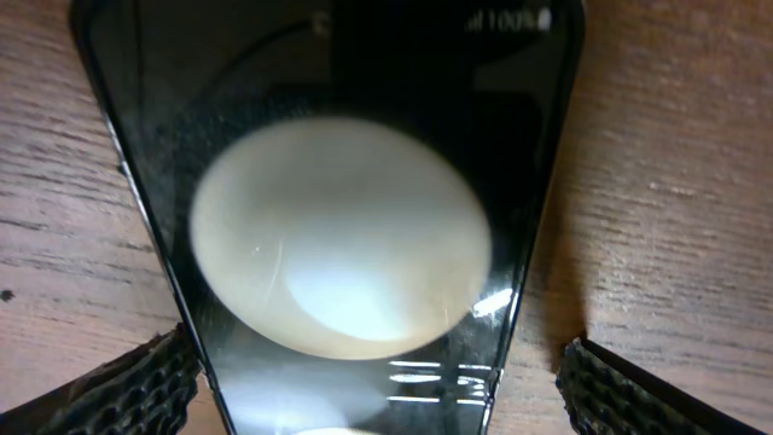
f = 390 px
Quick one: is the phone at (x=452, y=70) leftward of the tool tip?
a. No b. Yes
a.
